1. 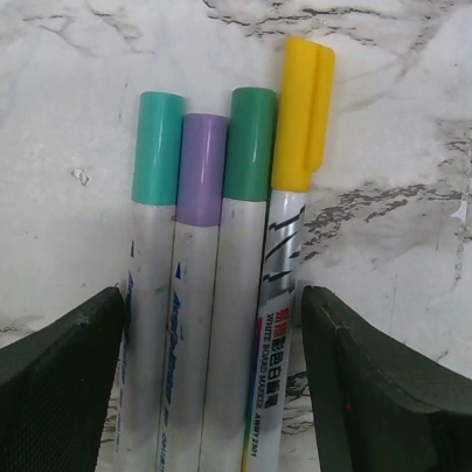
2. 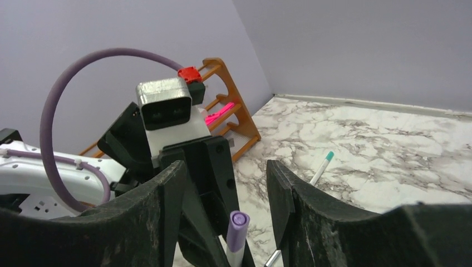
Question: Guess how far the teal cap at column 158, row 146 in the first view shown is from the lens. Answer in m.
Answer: About 0.137 m.

